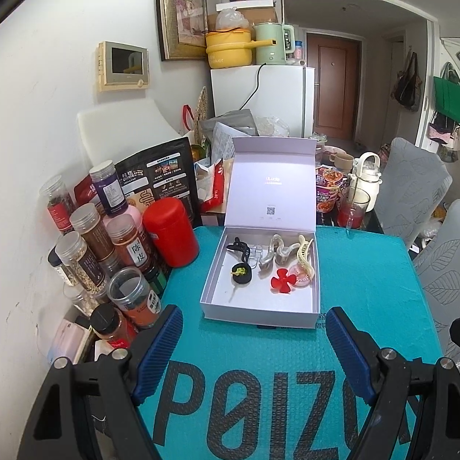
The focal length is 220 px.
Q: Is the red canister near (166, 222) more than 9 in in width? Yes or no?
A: No
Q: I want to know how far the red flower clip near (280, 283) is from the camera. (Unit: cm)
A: 46 cm
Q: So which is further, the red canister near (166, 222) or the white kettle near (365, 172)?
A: The white kettle
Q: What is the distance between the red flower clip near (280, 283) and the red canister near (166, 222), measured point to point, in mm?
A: 273 mm
